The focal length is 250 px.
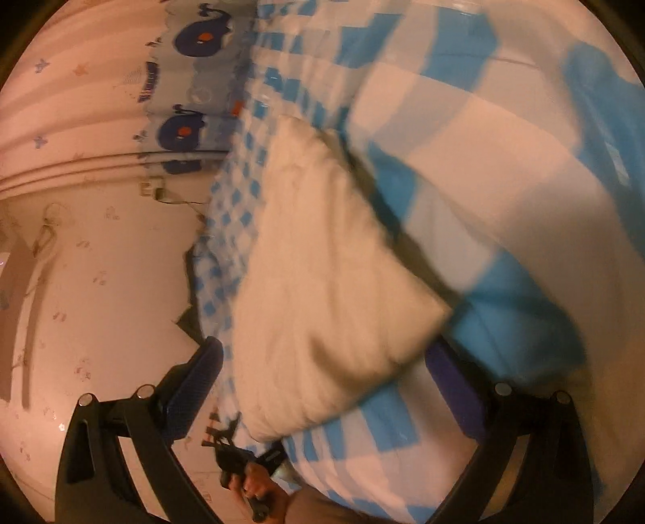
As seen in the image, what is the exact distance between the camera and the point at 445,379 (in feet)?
0.280

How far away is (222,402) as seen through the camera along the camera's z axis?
67.8 centimetres

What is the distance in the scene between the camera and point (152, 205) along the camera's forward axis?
110.2 cm

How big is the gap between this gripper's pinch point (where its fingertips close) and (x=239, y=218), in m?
0.711

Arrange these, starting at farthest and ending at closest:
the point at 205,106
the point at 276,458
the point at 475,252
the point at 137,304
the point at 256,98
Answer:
the point at 137,304, the point at 205,106, the point at 256,98, the point at 276,458, the point at 475,252

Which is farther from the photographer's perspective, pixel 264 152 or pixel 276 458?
pixel 264 152

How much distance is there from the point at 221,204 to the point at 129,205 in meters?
0.723

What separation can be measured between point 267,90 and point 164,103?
0.556m

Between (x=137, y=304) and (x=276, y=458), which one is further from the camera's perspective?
(x=137, y=304)

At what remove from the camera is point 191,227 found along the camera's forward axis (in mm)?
1273

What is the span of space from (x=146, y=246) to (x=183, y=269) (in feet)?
0.939

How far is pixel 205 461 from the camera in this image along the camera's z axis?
732mm

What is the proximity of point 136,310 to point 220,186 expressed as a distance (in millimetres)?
695

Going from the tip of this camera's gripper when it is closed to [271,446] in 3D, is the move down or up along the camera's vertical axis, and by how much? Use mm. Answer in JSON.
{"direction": "down", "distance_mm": 281}

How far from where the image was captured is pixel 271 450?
373mm

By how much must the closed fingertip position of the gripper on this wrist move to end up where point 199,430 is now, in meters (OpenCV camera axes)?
(-0.513, 0.600, 0.654)

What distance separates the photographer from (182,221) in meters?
1.233

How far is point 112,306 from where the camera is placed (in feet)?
2.884

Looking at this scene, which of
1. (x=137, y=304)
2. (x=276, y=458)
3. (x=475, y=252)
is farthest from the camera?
(x=137, y=304)

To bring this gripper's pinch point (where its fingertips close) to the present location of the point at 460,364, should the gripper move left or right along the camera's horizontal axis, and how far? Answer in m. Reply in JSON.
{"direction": "right", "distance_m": 0.051}

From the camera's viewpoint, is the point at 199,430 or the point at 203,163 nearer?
the point at 199,430

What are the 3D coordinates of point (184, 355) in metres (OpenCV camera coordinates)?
(-0.596, 0.346, 0.905)

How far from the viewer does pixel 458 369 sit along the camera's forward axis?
0.264 feet

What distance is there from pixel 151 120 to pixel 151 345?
0.957 metres

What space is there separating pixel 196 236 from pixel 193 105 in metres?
0.742

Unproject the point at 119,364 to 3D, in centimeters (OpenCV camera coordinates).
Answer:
(-88.5, 38.8, 75.6)

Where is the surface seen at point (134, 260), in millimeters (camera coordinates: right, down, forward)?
(-1011, -73, 1048)
